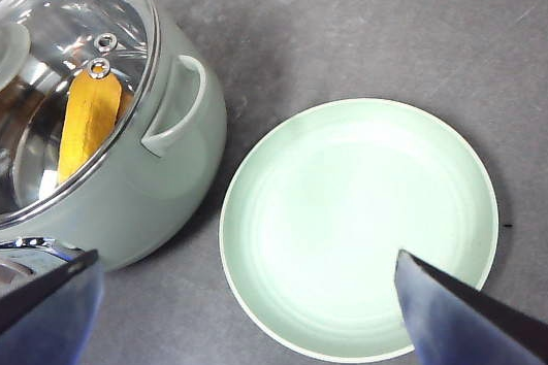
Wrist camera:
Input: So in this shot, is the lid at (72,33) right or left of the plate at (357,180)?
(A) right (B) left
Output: (B) left
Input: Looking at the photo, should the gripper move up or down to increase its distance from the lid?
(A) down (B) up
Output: (A) down
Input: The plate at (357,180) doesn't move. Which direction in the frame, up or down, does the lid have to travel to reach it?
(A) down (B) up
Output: (A) down
